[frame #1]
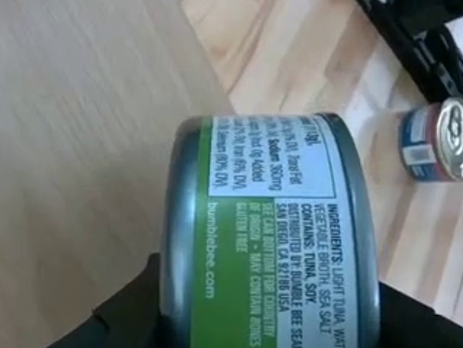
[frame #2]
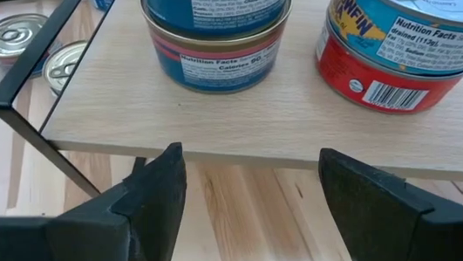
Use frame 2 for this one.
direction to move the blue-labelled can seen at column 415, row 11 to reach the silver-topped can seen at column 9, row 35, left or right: left
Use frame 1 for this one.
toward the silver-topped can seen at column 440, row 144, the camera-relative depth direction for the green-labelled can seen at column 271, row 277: farther
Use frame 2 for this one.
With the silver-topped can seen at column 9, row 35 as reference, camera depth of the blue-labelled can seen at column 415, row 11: closer.
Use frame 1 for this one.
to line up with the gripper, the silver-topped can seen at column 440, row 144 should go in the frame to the left.
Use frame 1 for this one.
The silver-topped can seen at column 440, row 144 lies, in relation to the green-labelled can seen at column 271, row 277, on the right side of it in the image.
